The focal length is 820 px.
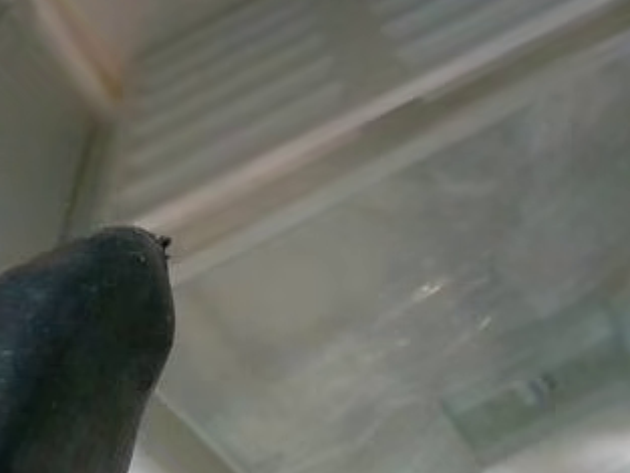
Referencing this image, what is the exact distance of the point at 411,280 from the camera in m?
0.396

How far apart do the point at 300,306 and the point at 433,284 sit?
0.066 meters

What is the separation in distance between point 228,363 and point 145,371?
0.310 metres

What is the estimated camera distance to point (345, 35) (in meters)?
0.406

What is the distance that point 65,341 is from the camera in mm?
72

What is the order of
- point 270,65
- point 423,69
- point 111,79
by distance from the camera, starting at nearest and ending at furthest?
point 423,69 → point 270,65 → point 111,79

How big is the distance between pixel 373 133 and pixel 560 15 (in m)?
0.092

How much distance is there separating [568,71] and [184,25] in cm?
30.7

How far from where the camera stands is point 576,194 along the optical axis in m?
0.382

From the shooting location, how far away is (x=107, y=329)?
0.082m

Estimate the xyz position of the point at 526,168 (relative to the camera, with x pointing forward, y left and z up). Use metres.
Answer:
(0.370, -0.098, 0.032)

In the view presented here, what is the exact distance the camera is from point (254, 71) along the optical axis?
431 millimetres

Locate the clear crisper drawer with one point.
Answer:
(476, 280)

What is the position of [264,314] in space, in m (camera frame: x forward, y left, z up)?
(0.392, 0.023, -0.037)

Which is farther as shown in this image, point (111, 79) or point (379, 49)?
point (111, 79)

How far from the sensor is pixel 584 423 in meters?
0.464

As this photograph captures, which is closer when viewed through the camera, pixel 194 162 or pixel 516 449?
pixel 194 162

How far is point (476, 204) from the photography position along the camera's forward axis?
14.85 inches
